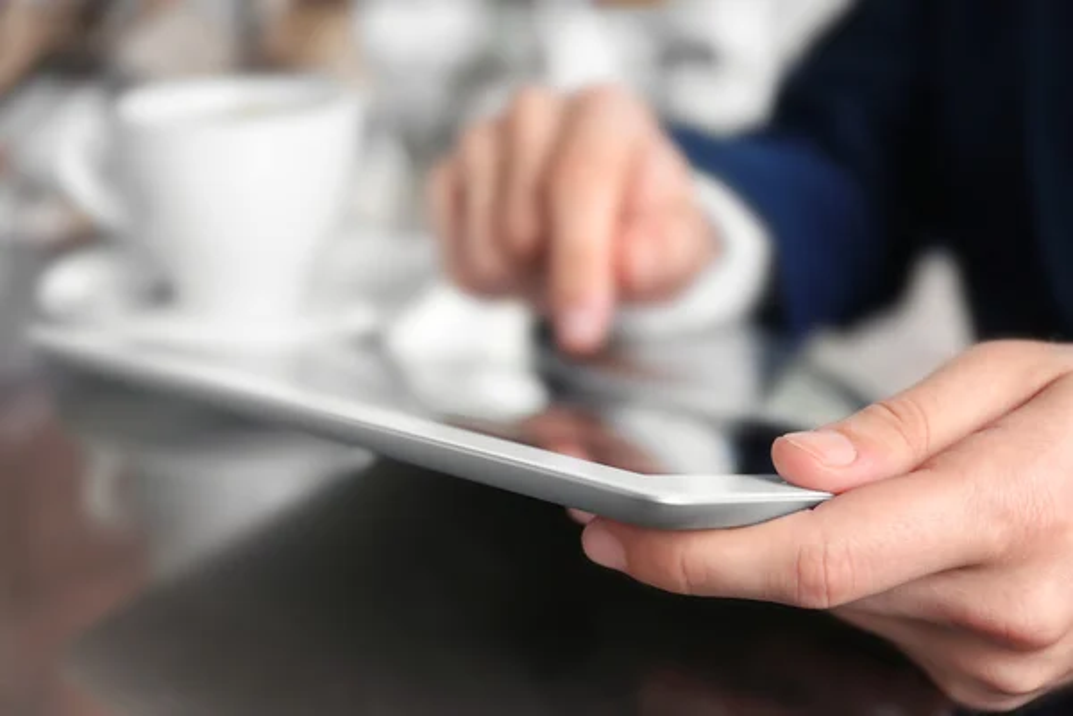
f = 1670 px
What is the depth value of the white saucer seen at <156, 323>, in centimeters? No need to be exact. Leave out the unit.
57
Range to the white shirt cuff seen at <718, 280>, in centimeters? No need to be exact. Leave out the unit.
64
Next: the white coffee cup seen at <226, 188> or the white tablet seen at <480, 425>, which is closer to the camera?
white tablet
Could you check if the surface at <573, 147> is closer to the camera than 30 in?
yep
